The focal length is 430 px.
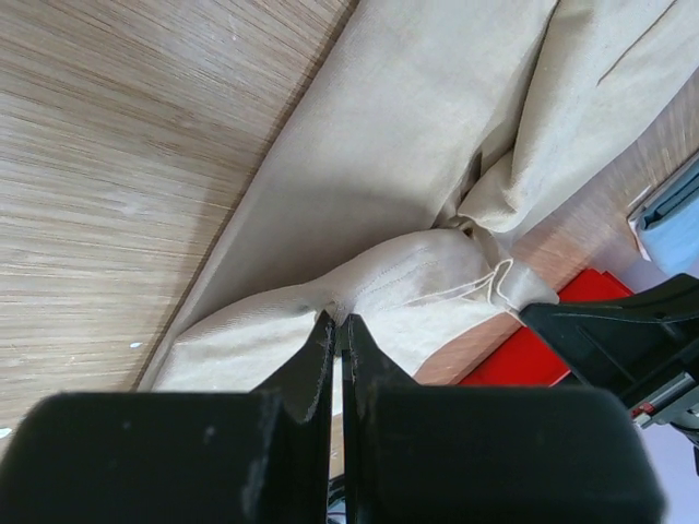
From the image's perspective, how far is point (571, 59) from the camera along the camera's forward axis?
0.17 meters

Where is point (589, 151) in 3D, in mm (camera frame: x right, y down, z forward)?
(140, -66, 249)

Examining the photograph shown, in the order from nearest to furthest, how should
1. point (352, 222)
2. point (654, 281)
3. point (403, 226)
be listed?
point (352, 222), point (403, 226), point (654, 281)

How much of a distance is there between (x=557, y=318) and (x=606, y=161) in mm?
104

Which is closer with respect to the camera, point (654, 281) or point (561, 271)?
point (561, 271)

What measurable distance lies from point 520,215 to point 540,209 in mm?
77

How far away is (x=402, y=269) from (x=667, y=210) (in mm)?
406

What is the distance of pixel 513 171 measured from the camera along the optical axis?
0.628 ft

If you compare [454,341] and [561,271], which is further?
[561,271]

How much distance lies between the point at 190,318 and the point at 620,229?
0.49 m

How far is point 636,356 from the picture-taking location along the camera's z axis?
27.5cm

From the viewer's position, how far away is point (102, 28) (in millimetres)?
97

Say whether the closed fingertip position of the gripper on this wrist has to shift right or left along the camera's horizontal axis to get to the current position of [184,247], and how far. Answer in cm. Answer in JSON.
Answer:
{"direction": "left", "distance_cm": 5.7}

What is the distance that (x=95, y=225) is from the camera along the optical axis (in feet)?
0.42

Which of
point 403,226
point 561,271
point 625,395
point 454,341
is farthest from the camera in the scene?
point 561,271

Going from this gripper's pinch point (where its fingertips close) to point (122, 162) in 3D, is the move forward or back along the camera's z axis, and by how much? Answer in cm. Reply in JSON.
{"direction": "back", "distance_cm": 2.9}

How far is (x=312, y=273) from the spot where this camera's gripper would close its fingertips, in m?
0.06

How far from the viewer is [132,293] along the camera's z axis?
15.7 centimetres

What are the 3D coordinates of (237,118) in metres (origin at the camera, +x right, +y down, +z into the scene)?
(-0.035, -0.045, 0.131)

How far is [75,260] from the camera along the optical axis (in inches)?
5.28

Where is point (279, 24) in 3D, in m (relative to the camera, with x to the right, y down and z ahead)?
(-0.020, -0.066, 0.117)

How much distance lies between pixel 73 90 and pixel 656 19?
25.1 cm

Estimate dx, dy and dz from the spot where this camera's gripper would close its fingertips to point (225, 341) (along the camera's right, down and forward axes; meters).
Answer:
(-0.050, 0.015, 0.034)

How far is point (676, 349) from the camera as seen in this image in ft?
0.86

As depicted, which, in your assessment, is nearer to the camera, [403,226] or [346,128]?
[346,128]

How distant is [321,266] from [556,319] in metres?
0.17

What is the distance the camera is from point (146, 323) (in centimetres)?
17.3
